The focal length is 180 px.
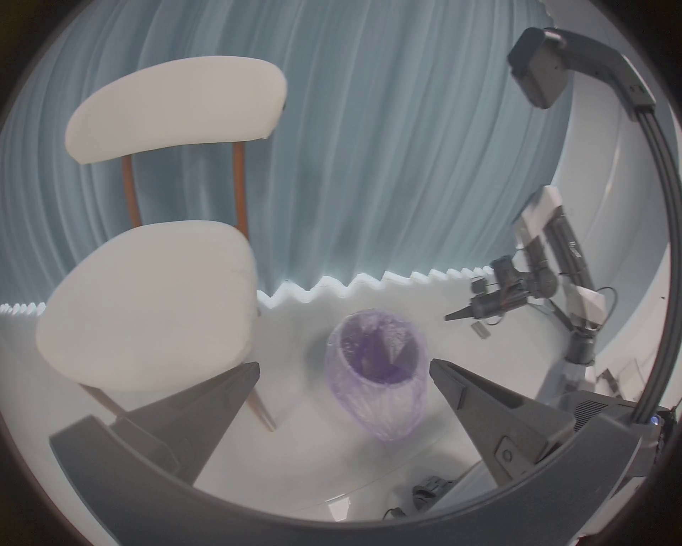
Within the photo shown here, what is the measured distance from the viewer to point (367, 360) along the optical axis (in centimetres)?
45.7

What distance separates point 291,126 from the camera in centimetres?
49.3

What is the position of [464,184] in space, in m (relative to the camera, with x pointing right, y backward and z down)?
(0.624, -0.778, -0.456)

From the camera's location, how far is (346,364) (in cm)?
41.6

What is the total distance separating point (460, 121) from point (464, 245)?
2.662 feet

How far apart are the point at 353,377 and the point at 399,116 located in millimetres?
825

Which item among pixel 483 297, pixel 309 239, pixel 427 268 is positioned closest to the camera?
pixel 483 297

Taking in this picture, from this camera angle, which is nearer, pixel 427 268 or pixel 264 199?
pixel 264 199

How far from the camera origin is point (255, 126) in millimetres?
271

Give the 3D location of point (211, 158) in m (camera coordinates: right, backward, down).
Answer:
(-0.374, -0.405, -0.333)

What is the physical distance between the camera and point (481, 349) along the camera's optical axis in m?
0.76

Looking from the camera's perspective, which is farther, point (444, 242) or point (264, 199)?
point (444, 242)

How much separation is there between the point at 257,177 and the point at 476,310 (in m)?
0.77

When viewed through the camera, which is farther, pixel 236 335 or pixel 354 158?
pixel 354 158

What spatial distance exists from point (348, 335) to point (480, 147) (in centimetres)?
102.8

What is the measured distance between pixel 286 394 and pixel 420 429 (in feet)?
1.51

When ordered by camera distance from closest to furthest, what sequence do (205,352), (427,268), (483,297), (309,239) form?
(205,352), (483,297), (309,239), (427,268)

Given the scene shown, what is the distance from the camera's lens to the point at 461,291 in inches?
45.41

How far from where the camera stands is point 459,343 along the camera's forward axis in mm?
789

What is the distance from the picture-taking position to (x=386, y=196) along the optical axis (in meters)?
0.74

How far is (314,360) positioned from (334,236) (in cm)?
51.9

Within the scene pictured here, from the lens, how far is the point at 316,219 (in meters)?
0.72

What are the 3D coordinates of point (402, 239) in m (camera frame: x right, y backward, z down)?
(0.316, -0.921, -0.179)
